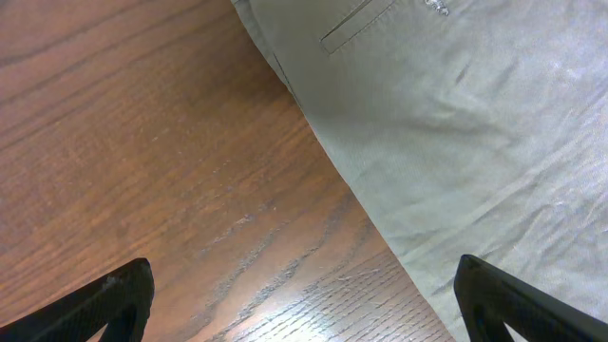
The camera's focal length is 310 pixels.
Between the point at column 521, row 303 and the point at column 90, row 221, the object deeper in the scene is the point at column 90, row 221.
Of the point at column 555, row 106 and the point at column 47, row 127, the more distant from the viewpoint is the point at column 47, row 127.
The camera is separated from the point at column 313, row 147 by 207 mm.
The point at column 182, row 96 has a depth from the camera of 211 mm.
The point at column 295, row 21 sits 194 mm from the camera.
